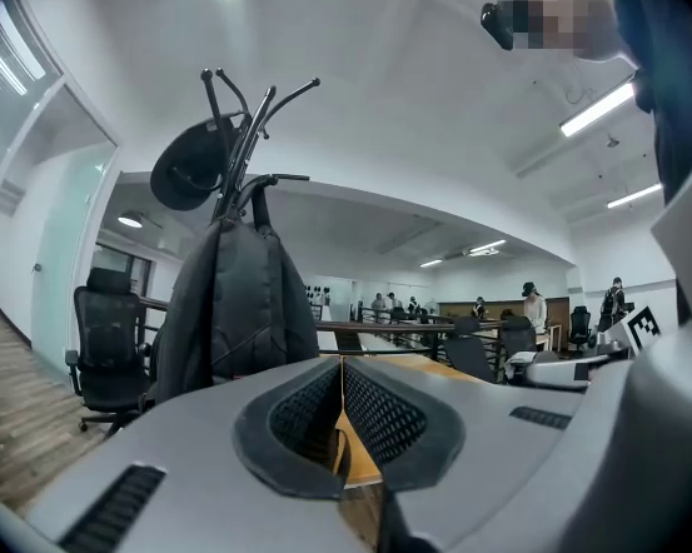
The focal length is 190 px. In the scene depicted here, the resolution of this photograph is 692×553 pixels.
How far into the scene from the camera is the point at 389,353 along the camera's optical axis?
147.3 cm

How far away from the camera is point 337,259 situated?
475.3cm

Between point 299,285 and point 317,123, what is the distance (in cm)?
199.6

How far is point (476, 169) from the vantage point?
6.467 feet

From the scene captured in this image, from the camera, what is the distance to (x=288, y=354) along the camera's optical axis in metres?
0.250

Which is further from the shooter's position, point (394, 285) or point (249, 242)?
point (394, 285)

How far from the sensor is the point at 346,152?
1539mm

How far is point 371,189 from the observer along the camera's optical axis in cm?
150.5

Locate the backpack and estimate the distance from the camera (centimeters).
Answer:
(240, 307), 20.5 centimeters

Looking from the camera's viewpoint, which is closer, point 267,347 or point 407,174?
point 267,347

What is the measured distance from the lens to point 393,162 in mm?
1639

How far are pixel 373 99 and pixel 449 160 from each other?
3.911 ft

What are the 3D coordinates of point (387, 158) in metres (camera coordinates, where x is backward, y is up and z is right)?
(-1.635, 1.162, 0.413)

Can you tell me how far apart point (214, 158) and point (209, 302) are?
1.008 feet

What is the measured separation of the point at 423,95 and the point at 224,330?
2808 millimetres

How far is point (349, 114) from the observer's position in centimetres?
164.0

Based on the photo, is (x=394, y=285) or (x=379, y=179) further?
(x=394, y=285)

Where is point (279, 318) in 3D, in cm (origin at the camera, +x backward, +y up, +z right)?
(-23.9, -5.6, -8.7)
